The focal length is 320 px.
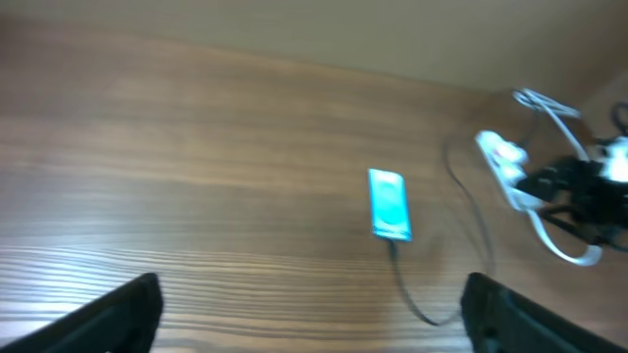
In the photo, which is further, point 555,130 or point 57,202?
point 555,130

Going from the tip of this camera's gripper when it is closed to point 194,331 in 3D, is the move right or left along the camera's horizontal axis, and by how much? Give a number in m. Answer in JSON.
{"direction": "left", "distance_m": 0.156}

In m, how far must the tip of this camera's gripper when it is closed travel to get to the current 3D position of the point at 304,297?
0.401

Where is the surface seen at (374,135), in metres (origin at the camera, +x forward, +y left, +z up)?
(0.697, -0.130, 0.091)

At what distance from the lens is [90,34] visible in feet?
2.232

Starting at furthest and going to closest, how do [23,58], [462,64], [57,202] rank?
[462,64]
[23,58]
[57,202]

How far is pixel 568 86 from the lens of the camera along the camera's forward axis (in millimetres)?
925

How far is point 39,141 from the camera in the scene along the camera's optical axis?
51.3cm

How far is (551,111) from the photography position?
3.022 feet

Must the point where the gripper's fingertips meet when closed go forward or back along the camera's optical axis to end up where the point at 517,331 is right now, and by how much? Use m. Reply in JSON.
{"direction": "back", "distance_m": 0.024}

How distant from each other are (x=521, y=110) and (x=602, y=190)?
0.585m

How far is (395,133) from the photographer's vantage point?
71.7 cm

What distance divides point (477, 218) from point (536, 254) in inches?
5.04

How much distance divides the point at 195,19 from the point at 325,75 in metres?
0.315

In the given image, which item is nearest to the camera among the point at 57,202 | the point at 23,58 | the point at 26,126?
the point at 57,202

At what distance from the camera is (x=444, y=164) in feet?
2.282

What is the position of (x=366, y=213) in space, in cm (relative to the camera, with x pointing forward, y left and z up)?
(57.8, -9.4, -6.5)

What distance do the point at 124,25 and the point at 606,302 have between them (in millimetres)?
1120

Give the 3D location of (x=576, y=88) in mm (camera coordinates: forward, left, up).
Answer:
(934, -776, 263)

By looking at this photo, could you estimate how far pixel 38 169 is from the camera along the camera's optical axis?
1.599ft

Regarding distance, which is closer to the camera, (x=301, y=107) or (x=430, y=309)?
(x=430, y=309)

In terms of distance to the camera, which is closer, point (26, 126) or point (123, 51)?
point (26, 126)

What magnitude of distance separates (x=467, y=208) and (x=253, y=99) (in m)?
0.495

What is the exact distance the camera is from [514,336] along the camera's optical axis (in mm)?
73

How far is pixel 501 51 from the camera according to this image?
0.809m

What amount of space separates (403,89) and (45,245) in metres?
0.782

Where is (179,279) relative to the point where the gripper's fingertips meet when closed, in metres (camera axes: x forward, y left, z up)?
(0.349, 0.189, -0.110)
